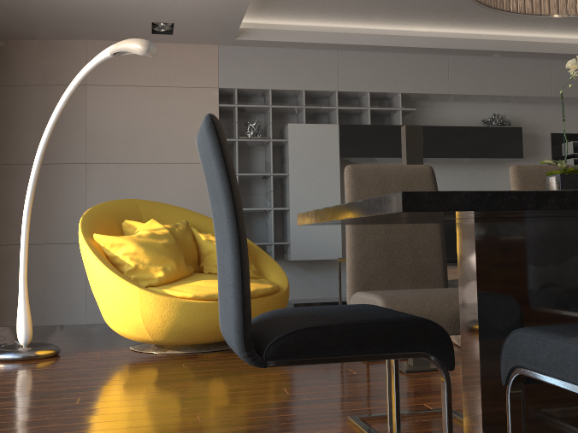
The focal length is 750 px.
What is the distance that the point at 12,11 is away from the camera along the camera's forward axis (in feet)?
19.4

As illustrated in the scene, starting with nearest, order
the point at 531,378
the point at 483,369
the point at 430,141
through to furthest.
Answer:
the point at 531,378 → the point at 483,369 → the point at 430,141

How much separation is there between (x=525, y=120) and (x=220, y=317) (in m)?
6.67

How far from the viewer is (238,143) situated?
7158 mm

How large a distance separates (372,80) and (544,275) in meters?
5.44

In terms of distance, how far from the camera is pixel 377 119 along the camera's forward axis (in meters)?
7.57

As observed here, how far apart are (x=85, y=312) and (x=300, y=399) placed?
3.85 metres

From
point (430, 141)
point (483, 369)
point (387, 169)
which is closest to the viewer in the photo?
point (483, 369)

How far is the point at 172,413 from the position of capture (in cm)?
306

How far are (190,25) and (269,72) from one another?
996 millimetres

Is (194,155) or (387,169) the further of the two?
(194,155)

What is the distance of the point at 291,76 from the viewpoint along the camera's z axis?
706cm

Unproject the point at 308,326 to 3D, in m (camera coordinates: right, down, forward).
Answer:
(0.04, 0.24, 1.69)

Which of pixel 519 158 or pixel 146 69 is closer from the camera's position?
pixel 146 69

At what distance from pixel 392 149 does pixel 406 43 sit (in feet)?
3.33

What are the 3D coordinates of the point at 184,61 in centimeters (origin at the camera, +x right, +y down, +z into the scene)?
(-95, -141, 688)

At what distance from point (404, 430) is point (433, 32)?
5333 millimetres

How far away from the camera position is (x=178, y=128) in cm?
685

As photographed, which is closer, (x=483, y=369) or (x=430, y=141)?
(x=483, y=369)

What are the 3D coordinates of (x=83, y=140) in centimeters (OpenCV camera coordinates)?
(-180, -67, 670)

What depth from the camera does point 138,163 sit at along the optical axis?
7152mm

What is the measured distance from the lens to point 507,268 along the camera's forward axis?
194cm

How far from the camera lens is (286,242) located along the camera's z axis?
699 cm
